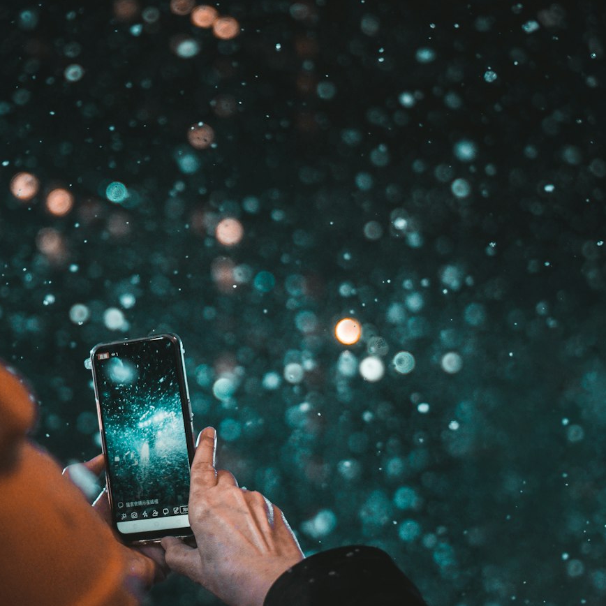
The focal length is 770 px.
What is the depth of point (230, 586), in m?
0.442
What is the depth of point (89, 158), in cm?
67.1
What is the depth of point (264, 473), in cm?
65.5
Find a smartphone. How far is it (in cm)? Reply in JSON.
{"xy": [144, 433], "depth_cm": 58.3}
